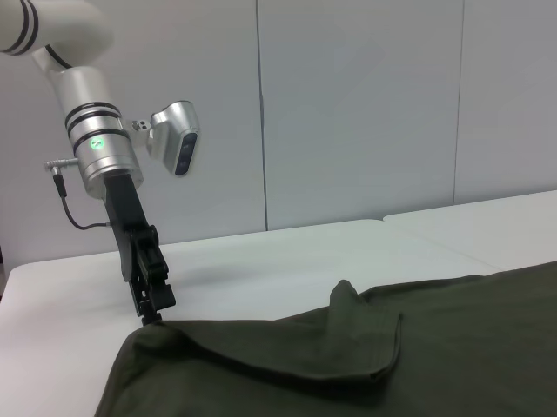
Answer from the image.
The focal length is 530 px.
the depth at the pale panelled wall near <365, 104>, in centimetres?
92.0 cm
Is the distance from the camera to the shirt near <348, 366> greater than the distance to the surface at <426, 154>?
No
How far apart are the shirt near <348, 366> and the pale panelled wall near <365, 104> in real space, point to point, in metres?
0.575 m
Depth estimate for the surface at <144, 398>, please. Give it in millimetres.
417 mm
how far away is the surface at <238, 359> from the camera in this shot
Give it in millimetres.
459 mm
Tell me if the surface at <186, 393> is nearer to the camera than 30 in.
Yes
